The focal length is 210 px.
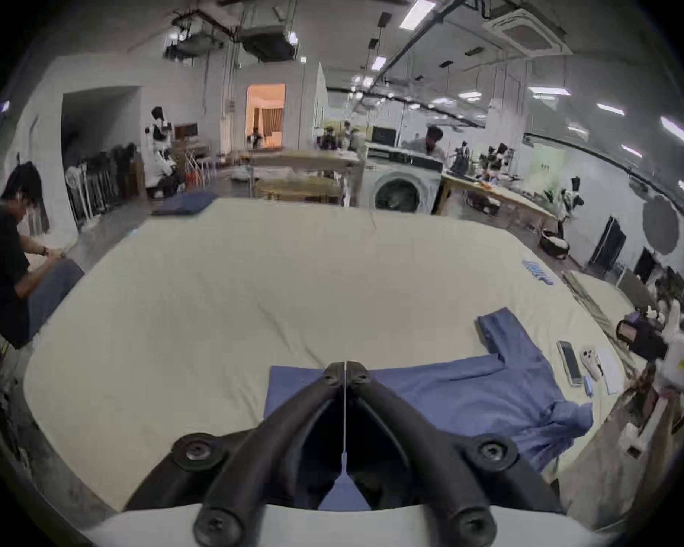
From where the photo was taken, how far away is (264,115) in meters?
4.73

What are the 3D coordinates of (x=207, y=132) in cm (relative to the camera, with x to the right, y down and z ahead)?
(-357.4, -375.0, 405.7)

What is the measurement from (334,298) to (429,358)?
9.46 inches

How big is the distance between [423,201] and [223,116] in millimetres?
5803

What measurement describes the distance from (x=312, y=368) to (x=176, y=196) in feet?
3.44

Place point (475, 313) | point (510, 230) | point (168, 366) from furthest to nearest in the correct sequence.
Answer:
point (510, 230), point (475, 313), point (168, 366)

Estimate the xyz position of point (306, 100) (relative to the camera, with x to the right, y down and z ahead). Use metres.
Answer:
(-0.984, -4.774, 4.519)

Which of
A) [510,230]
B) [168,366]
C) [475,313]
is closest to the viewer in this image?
[168,366]

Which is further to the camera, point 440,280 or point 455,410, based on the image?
point 440,280

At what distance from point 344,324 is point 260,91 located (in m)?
6.90

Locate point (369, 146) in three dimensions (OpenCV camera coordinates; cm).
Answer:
(18.5, -86.2, 126.7)

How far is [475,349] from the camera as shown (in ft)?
1.29

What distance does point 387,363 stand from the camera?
1.171ft

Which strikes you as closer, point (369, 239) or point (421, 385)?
point (421, 385)

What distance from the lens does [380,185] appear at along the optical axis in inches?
55.91

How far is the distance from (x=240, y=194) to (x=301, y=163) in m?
1.90

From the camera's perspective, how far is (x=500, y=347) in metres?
0.39

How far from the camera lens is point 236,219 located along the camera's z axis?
0.73m

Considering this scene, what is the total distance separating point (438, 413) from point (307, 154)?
5.216 feet

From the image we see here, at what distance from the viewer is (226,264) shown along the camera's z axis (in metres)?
0.51

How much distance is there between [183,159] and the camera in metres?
3.11

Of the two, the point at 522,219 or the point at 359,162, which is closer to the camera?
the point at 359,162

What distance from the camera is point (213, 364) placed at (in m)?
0.30
